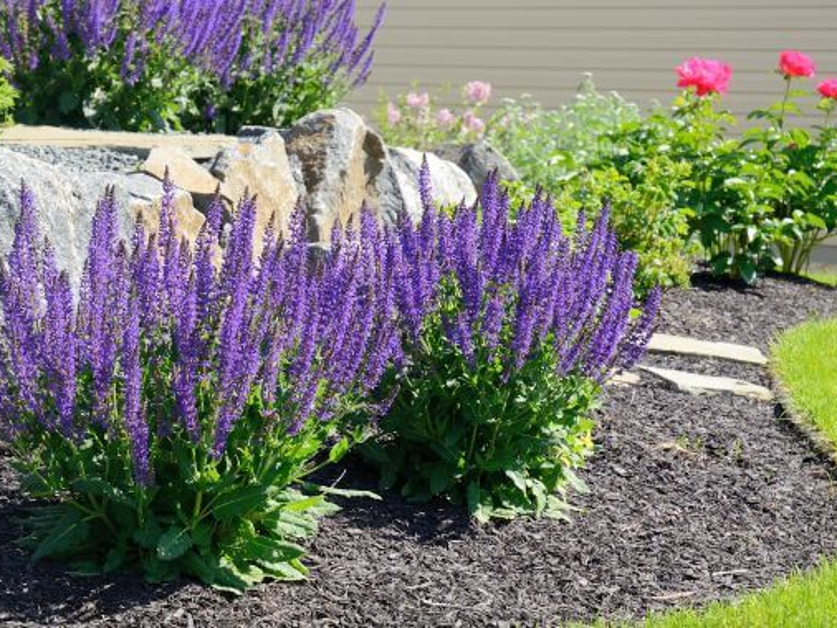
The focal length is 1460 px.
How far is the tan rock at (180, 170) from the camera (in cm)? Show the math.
Edge pixels: (148, 154), (218, 187)
Real size ~ 31.4 cm
Size in the image = sqrt((218 - 148)**2 + (187 - 154)**2) = 77 px
Distance = focal length * real size / size in the image = 1460 * 31.4 / 77 = 595.4 cm
